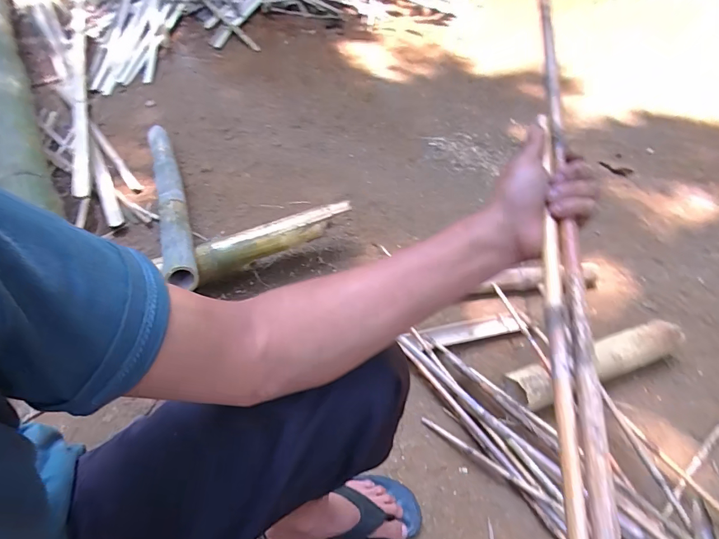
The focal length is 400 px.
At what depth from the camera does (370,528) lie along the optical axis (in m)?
0.68

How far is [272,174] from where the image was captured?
4.836 feet

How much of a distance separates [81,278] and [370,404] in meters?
0.26

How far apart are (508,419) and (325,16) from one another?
2.46 meters

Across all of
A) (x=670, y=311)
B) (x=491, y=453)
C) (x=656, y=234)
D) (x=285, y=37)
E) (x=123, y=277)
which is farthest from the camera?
(x=285, y=37)

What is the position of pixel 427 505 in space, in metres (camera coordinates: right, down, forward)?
(0.128, 0.448, 0.762)

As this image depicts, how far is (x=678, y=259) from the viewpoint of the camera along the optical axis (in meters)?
1.28

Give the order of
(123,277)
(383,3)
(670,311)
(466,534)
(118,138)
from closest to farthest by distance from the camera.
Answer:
1. (123,277)
2. (466,534)
3. (670,311)
4. (118,138)
5. (383,3)

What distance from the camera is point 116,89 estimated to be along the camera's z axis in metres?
1.77

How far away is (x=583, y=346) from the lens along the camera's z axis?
0.967ft

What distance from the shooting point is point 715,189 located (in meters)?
1.50

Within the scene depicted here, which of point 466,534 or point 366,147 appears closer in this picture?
point 466,534

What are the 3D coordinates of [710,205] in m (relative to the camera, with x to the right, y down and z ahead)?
(1.247, -0.228, 1.430)

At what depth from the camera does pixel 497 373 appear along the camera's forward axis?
954mm

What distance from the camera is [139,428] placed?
40.1cm

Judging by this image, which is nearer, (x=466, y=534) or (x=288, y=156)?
(x=466, y=534)

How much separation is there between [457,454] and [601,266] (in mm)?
761

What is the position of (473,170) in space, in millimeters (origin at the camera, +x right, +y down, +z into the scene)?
(421, -365, 1489)

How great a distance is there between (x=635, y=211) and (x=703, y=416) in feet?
2.42

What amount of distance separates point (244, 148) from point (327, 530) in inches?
50.59

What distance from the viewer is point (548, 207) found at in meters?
0.35

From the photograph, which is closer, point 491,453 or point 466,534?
point 466,534

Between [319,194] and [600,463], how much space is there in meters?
1.27
